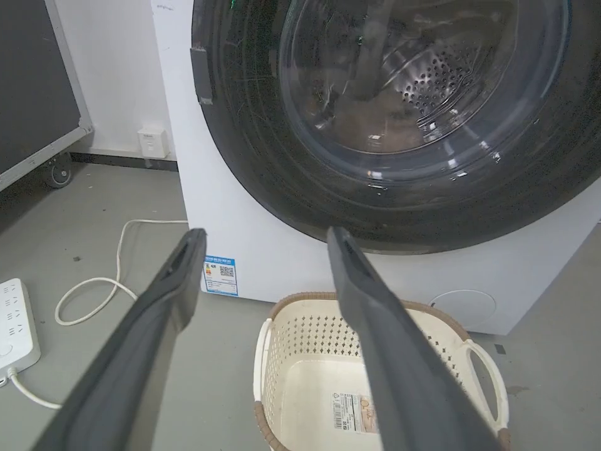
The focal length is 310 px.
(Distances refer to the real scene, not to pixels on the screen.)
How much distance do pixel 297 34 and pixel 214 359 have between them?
54.5 cm

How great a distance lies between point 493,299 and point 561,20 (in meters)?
0.422

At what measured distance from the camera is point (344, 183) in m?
0.432

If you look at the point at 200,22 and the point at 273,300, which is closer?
the point at 200,22

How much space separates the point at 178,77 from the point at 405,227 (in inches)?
14.17

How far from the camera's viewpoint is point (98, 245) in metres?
0.782

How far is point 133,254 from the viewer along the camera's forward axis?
0.765 meters

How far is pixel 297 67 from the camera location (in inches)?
14.96

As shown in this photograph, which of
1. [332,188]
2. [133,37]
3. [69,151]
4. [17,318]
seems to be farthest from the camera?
[69,151]

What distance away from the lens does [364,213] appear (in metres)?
0.429

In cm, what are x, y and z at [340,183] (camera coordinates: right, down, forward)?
(5.5, -5.7, 43.1)

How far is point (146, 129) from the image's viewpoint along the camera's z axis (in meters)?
1.025

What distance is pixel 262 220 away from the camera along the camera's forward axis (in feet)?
1.653

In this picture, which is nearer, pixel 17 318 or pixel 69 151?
pixel 17 318

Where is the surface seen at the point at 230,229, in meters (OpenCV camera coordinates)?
(-0.122, 0.008, 0.525)

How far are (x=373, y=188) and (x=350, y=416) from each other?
0.368 meters

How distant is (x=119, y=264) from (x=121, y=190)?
390 millimetres

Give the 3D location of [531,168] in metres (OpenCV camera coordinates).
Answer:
(0.265, -0.065, 0.366)

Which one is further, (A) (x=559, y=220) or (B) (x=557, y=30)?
(A) (x=559, y=220)

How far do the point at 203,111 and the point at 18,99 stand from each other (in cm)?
77.8

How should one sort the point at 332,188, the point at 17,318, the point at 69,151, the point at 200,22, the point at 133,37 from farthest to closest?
the point at 69,151, the point at 133,37, the point at 17,318, the point at 332,188, the point at 200,22

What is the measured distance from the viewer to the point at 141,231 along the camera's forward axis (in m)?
0.839

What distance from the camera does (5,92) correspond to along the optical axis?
0.701m
